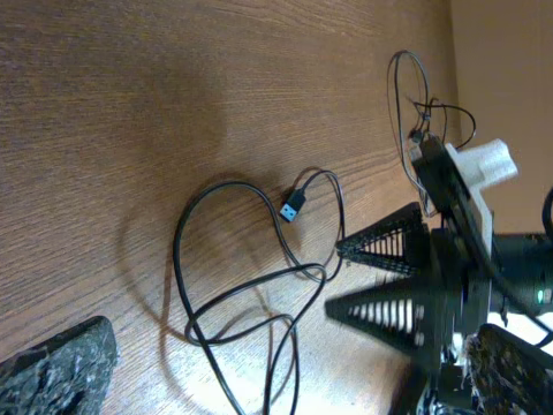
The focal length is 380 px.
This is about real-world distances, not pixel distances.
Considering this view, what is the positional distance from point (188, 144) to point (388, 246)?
0.602ft

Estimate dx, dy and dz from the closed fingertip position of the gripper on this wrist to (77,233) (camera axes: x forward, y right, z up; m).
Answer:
(0.086, -0.099, 0.022)

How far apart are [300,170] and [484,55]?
29.60 inches

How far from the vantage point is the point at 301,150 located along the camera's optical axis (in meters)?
0.333

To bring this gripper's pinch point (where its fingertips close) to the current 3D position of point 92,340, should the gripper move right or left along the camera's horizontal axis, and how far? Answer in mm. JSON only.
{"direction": "left", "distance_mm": 47}

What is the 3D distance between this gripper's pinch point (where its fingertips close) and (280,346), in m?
0.223

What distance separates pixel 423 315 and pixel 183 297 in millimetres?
143

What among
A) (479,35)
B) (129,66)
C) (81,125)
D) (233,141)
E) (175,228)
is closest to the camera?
(81,125)

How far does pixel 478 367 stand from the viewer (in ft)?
0.302

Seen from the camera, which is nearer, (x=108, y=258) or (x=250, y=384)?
(x=108, y=258)

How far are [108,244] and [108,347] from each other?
0.354 feet

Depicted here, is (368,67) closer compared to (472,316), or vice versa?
(472,316)

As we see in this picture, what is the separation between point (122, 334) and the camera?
7.79 inches

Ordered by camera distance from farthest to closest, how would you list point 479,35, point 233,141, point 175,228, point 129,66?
point 479,35 > point 233,141 > point 175,228 > point 129,66

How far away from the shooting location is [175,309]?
0.224 meters

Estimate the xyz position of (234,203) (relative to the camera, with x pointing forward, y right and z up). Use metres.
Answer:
(0.265, -0.029, 0.003)

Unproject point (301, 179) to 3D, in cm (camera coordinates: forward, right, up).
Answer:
(33.2, 2.3, 2.5)

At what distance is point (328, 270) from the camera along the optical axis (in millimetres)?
369

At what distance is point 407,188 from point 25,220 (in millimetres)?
505

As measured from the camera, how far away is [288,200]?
0.312m

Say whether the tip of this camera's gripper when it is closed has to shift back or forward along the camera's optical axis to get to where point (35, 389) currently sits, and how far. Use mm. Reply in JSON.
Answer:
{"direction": "back", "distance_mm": 26}

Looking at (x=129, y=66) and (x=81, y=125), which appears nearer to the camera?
(x=81, y=125)

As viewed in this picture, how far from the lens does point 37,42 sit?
169 mm

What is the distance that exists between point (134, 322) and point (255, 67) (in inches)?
7.73

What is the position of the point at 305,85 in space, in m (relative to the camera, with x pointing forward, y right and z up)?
(0.343, 0.027, 0.112)

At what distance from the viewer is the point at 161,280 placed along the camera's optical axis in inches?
8.53

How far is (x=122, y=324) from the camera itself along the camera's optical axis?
19.8 cm
